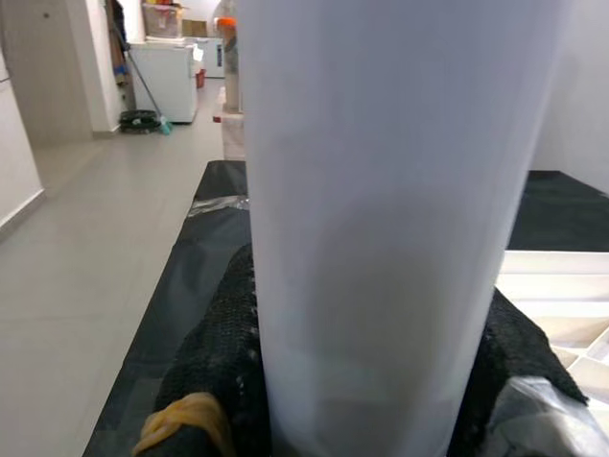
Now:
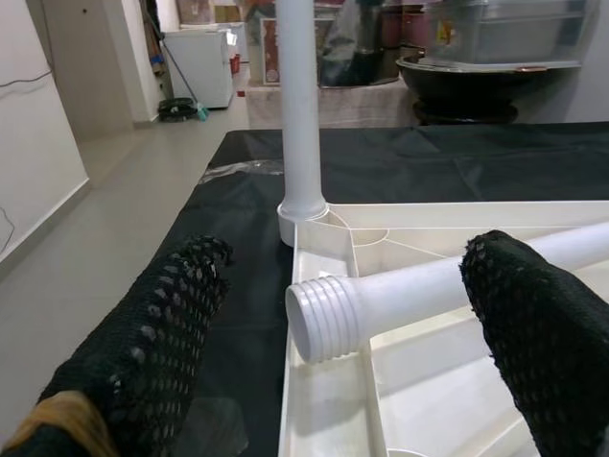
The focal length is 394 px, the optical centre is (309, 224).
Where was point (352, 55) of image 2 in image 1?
hidden
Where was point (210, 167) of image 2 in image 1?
[197, 199]
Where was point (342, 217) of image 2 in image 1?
hidden
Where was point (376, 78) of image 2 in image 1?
hidden
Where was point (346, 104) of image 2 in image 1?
hidden
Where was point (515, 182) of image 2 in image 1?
hidden
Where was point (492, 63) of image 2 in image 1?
hidden
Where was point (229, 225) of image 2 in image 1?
[224, 261]
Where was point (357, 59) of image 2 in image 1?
hidden
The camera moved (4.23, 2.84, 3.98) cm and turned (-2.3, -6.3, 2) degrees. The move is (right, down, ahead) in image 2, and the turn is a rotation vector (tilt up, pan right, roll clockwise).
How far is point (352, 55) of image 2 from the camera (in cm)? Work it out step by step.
Match in image 1: hidden, so can't triangulate
Depth by eye ≈ 121.1 cm
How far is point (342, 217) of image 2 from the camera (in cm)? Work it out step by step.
Match in image 1: hidden, so can't triangulate
Depth by eye ≈ 39.9 cm
